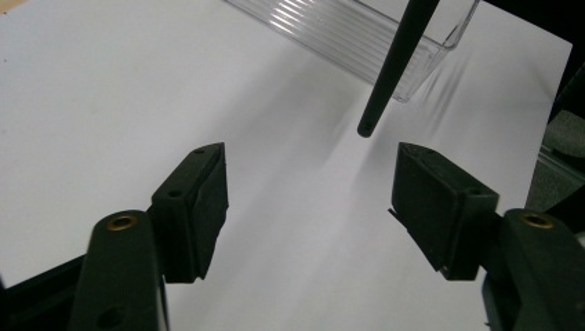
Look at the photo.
estimated depth of the spot at 68,104: 25 centimeters
the spot at 239,69 depth value: 29 centimeters
the spot at 106,137 z-depth: 24 centimeters
closest to lens, the spot at 512,126 or the spot at 345,193: the spot at 345,193
distance from the spot at 512,126 to the spot at 483,222: 31 centimeters
the spot at 483,222 vs the spot at 160,177 farther: the spot at 160,177
point-to-point distance the spot at 68,104–the spot at 345,193: 24 centimeters
